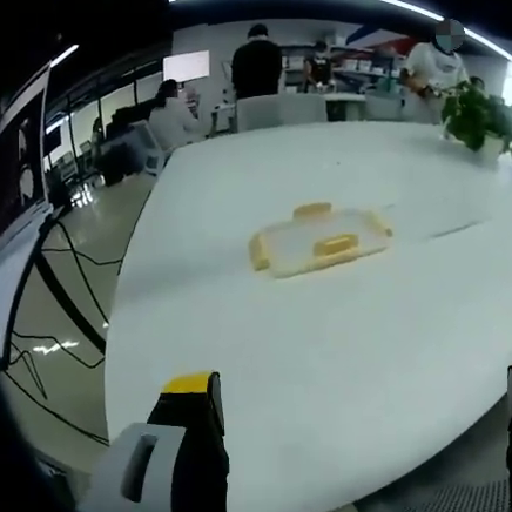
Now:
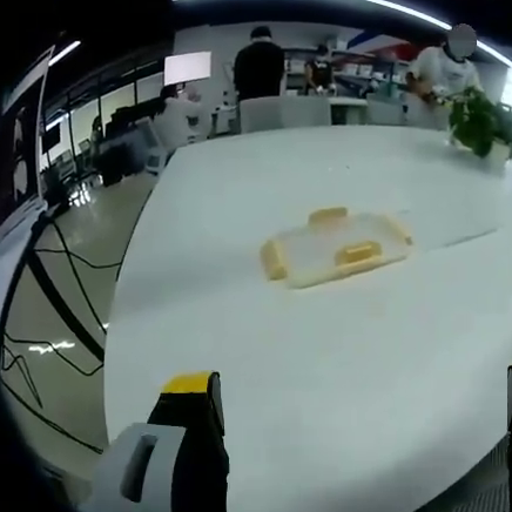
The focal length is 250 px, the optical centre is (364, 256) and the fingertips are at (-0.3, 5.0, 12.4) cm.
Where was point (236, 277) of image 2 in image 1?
[227, 270]
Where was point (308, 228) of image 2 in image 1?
[293, 222]
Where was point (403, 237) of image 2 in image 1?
[382, 229]
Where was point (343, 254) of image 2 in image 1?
[321, 246]
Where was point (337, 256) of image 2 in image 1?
[316, 248]
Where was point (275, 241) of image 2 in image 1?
[261, 234]
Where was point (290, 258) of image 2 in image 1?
[273, 250]
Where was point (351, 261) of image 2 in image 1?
[330, 252]
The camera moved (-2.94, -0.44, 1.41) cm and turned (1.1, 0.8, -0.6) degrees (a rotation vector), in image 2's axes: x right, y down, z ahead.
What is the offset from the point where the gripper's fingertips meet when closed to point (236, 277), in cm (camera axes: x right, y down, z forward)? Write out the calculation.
Same point in image 1: (227, 270)
Lens distortion: too large to triangulate
Depth by eye ≈ 27.7 cm
Right of the camera ≈ -15.7 cm
Down from the camera ≈ 2.6 cm
Offset = (right, down, depth) − fingertips = (-15.7, 2.6, 27.7) − (-0.3, 5.0, 12.4) = (-15.4, -2.4, 15.3) cm
Between the fingers? no
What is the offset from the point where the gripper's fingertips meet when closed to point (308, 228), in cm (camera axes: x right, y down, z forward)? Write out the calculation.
Same point in image 1: (293, 222)
Lens distortion: too large to triangulate
Depth by eye ≈ 36.1 cm
Right of the camera ≈ -8.3 cm
Down from the camera ≈ -4.1 cm
Offset = (right, down, depth) − fingertips = (-8.3, -4.1, 36.1) − (-0.3, 5.0, 12.4) = (-8.0, -9.1, 23.7) cm
Between the fingers? no
